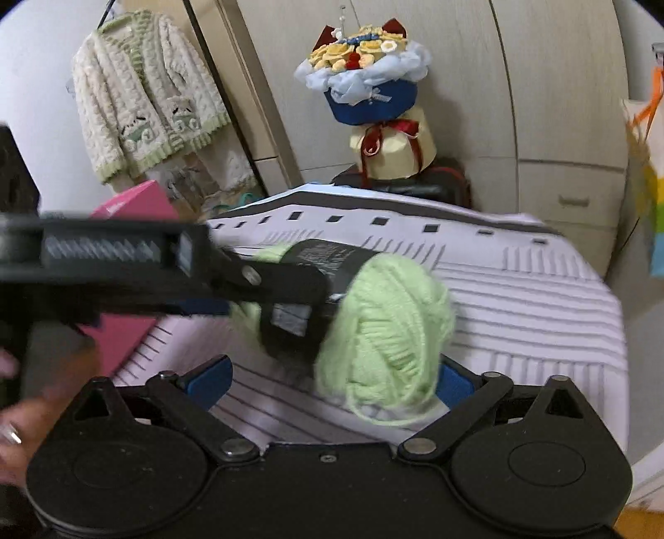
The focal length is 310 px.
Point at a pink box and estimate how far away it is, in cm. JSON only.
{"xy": [118, 336], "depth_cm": 23.6}
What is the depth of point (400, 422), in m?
0.143
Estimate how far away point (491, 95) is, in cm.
57.7
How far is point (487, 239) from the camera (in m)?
0.244
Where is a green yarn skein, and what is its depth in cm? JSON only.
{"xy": [379, 354], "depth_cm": 12.0}
